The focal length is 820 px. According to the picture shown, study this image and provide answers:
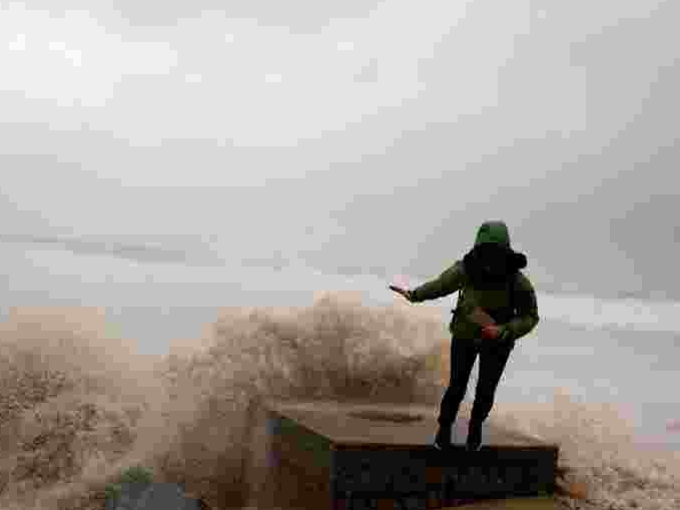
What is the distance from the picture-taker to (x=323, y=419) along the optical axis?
6464 millimetres

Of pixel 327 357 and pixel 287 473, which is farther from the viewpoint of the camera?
pixel 327 357

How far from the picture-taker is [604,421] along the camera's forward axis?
24.8ft

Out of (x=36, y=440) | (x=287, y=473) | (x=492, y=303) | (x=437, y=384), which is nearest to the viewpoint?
(x=492, y=303)

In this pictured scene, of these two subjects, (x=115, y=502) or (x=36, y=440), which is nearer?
(x=115, y=502)

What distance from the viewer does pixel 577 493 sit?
598 centimetres

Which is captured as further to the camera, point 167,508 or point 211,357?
point 211,357

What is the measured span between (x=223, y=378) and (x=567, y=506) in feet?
12.4

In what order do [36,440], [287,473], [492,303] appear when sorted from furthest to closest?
[36,440], [287,473], [492,303]

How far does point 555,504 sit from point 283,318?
405 cm

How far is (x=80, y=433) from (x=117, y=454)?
1.47 feet

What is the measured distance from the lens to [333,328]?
9129mm

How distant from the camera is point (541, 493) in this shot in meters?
5.92

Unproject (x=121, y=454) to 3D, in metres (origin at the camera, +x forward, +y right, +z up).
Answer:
(7.62, -2.02, -1.85)

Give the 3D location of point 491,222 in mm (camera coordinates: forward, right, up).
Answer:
(5287, 980, 205)

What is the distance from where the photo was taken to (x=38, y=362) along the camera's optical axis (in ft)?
28.0

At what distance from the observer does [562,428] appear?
762 centimetres

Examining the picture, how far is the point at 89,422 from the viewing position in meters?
7.97

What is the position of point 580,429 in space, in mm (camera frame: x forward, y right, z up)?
(7585, 2246, -1631)

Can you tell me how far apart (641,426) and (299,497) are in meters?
8.74

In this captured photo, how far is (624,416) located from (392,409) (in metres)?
2.34

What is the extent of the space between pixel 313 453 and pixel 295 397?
2.86 metres

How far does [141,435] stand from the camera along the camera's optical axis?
772cm
